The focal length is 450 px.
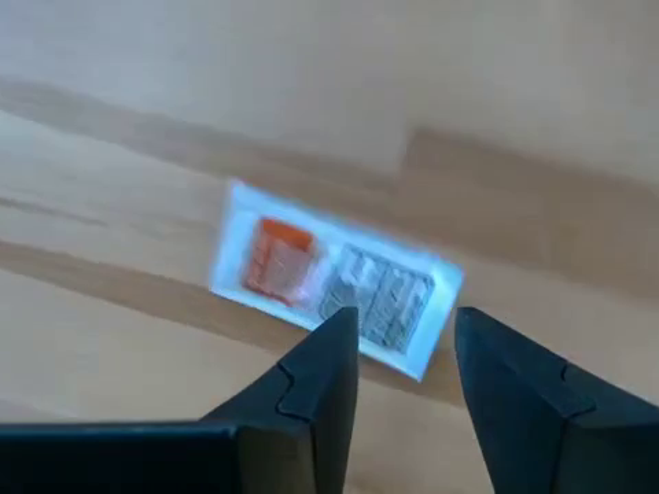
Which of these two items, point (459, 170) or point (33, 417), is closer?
point (459, 170)

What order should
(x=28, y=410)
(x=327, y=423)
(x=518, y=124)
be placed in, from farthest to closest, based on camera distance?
(x=28, y=410)
(x=518, y=124)
(x=327, y=423)

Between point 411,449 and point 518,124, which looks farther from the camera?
point 411,449

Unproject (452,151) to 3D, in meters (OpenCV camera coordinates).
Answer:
(0.029, -0.023, 0.104)

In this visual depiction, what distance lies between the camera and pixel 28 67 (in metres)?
0.11

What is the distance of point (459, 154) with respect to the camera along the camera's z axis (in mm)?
104

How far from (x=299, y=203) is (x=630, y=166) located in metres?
0.08

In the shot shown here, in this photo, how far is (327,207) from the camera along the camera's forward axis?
0.367 feet

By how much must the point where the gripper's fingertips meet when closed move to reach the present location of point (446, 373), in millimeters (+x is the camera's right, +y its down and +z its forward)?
(12, 16, 13)

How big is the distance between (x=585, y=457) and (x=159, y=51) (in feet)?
0.37

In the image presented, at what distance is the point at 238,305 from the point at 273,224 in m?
0.03

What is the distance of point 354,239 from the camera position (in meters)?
0.11

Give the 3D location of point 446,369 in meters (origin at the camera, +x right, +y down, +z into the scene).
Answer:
(0.032, 0.034, 0.120)

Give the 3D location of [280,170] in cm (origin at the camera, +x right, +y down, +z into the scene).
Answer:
(-1.2, -1.9, 11.1)

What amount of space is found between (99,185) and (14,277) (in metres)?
0.04

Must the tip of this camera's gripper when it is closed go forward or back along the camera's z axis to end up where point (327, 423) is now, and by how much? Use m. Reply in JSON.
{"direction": "back", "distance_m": 0.040}

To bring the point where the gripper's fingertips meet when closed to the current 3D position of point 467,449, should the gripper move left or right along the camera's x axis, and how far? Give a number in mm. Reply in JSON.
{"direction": "right", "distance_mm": 20}

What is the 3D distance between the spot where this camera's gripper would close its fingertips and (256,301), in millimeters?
43

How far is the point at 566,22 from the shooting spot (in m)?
0.09

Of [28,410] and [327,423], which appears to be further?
[28,410]

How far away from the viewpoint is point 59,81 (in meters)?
0.11

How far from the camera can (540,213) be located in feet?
0.34

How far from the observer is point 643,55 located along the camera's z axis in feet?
0.30

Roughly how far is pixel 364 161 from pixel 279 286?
40mm

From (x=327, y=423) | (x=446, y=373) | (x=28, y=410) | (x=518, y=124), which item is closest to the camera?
(x=327, y=423)

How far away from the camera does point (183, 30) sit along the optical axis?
0.341 ft
